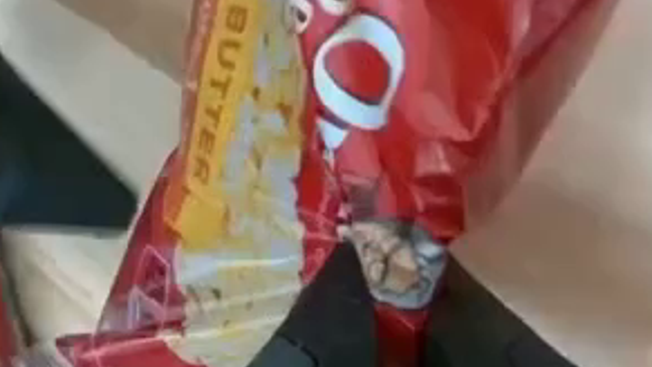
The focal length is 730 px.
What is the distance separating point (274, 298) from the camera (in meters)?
0.12

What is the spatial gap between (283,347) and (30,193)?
12.1 cm

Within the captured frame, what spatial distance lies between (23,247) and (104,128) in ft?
0.17

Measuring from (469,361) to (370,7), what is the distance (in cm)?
4.2

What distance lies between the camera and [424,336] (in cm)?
7.7

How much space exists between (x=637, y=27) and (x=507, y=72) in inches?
3.08

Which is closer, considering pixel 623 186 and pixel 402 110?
pixel 402 110

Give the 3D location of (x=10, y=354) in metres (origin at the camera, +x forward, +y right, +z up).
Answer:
(0.222, -0.098, -0.053)

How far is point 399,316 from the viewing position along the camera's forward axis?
83mm

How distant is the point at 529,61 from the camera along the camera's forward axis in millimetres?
79

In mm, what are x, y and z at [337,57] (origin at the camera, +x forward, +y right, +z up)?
(89, 1, 16)

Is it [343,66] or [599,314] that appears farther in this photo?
[599,314]

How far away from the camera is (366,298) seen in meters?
0.09

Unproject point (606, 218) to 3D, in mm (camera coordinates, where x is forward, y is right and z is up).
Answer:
(144, 55, -7)

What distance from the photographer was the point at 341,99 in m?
0.09

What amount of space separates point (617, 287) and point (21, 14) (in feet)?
0.63

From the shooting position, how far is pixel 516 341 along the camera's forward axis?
75 mm

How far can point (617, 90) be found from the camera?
0.473 feet

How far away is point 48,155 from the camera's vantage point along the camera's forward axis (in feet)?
0.57

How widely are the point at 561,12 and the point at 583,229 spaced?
0.258 feet
